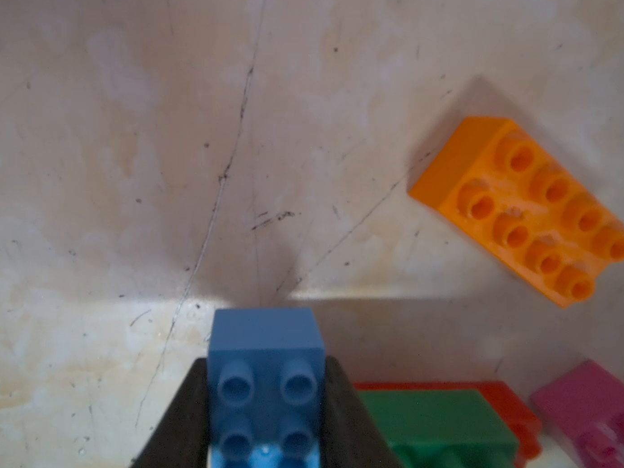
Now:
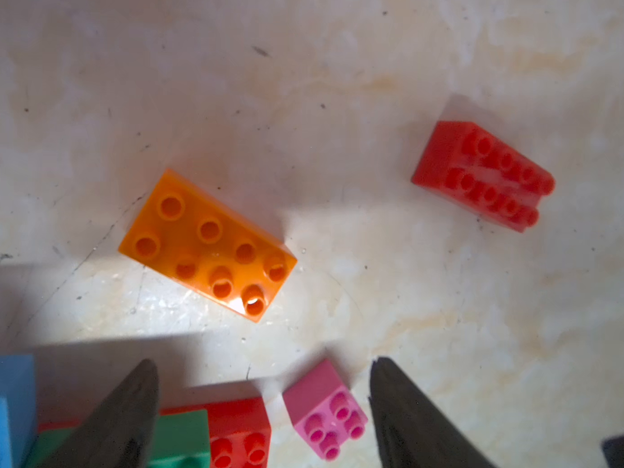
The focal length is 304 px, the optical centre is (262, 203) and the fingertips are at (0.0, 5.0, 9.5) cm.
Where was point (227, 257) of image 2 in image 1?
[563, 225]
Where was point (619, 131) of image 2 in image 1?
out of view
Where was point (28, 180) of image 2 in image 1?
[323, 131]
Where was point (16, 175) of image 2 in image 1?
[313, 124]
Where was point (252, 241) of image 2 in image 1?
[597, 209]
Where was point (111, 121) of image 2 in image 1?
[417, 61]
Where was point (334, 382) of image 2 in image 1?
[623, 390]
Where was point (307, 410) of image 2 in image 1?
[589, 417]
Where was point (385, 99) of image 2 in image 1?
out of view
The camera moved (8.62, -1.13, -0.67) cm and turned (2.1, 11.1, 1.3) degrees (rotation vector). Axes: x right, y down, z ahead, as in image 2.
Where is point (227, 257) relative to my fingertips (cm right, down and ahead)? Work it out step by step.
Same point in image 1: (563, 225)
Lens distortion: small
Without the rotation = (563, 225) rotated by (-2.1, -11.1, -1.3) degrees = (465, 227)
Parallax in x = 465 - 227 = 238 px
Pixels from centre = 465 - 262 = 203 px
Depth = (focal length × move right - pixels from centre × move ahead) / parallax = (304 × 8.62 - 203 × (-0.67)) / 238 = (2620.48 - (-136.01)) / 238 = 2756.49 / 238 = 11.6 cm
Right of the camera ≈ -1.4 cm
Down from the camera ≈ 1.9 cm
From the fingertips = (right, down, depth) - fingertips = (-1.4, 1.9, 11.6) - (0.0, 5.0, 9.5) = (-1.4, -3.1, 2.1) cm
If I closed now, would that point be between the fingertips? no
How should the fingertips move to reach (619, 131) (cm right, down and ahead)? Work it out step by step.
Same point in image 1: out of view, so can't triangulate
Depth by eye ≈ 18.4 cm
Right of the camera ≈ 21.7 cm
Down from the camera ≈ -4.1 cm
From the fingertips = (right, down, depth) - fingertips = (21.7, -4.1, 18.4) - (0.0, 5.0, 9.5) = (21.7, -9.1, 8.9) cm
If I closed now, would that point be between the fingertips? no
